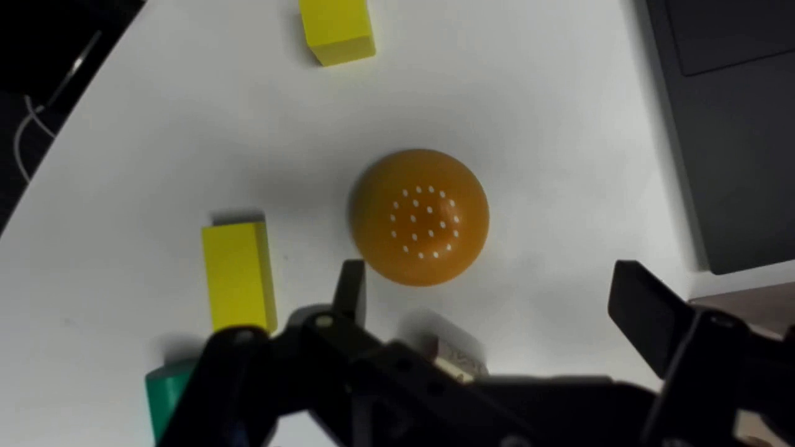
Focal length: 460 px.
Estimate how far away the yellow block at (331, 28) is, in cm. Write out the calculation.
Real size ~ 3.0 cm
Edges: (305, 34), (369, 22)
Size in the image = sqrt((369 - 305)**2 + (34 - 22)**2) = 65 px
Depth = focal length * real size / size in the image = 460 * 3.0 / 65 = 21.2 cm
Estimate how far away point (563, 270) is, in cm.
22.9
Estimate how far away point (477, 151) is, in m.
0.231
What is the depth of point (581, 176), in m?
0.226
